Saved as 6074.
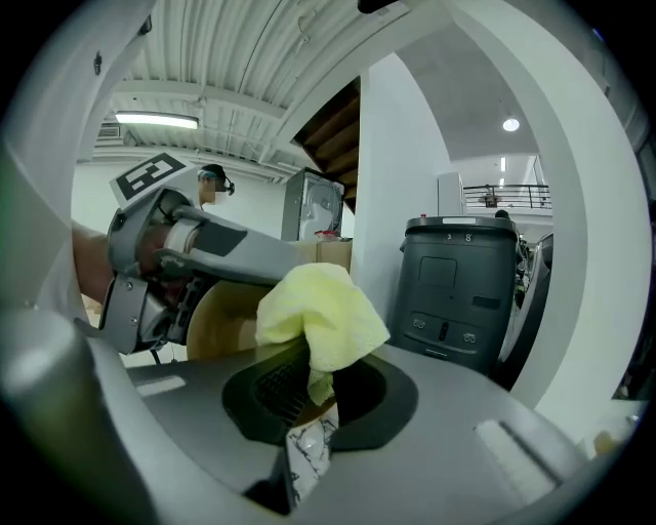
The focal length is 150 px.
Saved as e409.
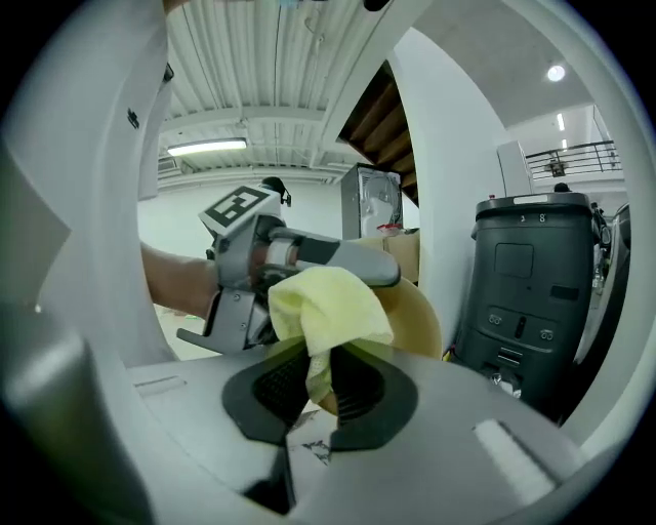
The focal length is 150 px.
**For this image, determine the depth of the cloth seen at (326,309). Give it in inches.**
The cloth seen at (326,309) sits about 3.7 inches away.

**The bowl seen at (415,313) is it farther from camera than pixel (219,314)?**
Yes

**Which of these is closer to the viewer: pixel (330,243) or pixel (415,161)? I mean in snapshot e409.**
Should be pixel (330,243).

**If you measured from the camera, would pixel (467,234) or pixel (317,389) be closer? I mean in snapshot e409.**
Pixel (317,389) is nearer.

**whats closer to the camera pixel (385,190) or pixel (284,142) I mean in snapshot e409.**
It looks like pixel (385,190) is nearer.

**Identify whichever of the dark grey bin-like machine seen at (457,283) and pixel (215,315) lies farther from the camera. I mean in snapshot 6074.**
The dark grey bin-like machine seen at (457,283), by depth.

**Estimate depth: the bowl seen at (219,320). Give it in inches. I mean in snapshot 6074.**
About 4.0 inches.

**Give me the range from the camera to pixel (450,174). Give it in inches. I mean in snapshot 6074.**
Around 55.5 inches.

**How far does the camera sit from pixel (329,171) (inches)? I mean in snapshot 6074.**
88.1 inches or so.

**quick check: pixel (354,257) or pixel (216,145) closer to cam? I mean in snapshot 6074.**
Pixel (354,257), by the look of it.

